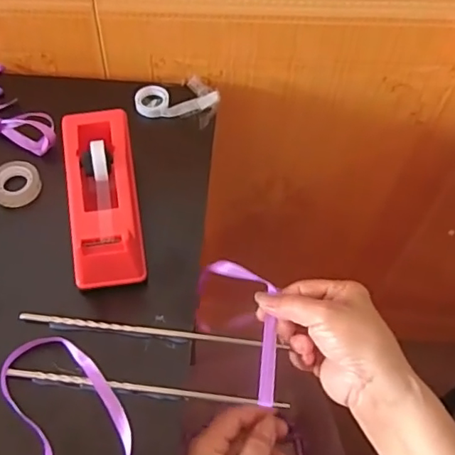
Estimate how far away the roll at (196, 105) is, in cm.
59.0
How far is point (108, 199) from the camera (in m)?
0.46
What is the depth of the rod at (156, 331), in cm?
46.5
